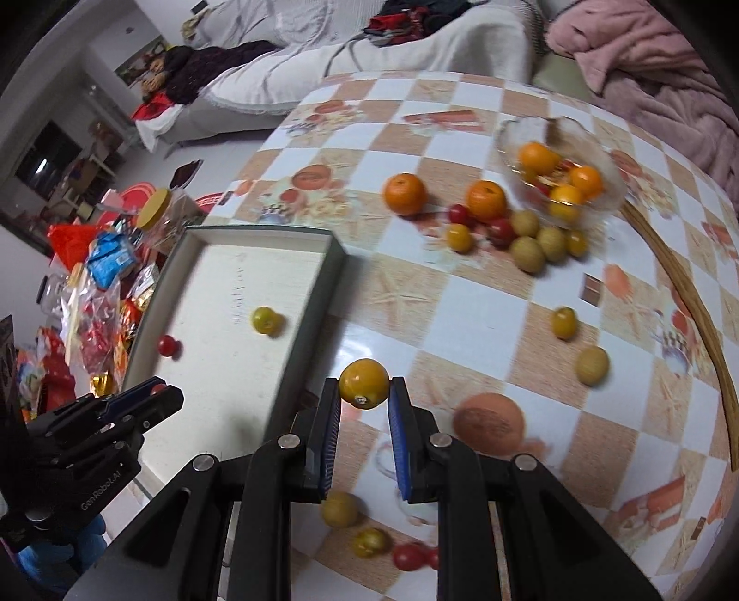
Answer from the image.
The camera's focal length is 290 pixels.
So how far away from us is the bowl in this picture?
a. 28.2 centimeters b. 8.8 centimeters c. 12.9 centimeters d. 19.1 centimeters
d

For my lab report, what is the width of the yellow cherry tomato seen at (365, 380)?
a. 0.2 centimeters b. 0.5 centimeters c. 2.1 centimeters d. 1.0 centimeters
c

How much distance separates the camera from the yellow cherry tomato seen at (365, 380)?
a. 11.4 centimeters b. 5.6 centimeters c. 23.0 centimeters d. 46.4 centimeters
a

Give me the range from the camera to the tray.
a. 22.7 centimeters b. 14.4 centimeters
a

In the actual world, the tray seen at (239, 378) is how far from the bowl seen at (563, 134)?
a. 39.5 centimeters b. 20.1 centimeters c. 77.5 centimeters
a

